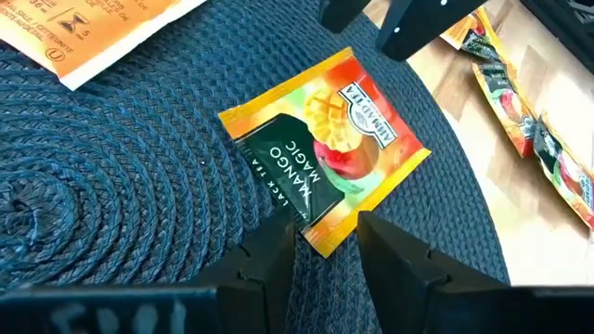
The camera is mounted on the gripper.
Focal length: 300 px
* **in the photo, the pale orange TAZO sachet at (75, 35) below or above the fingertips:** Above
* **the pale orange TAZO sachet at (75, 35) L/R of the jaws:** Left
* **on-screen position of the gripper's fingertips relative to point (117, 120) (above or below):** Below
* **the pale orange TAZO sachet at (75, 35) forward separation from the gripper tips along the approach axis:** 1.1 cm
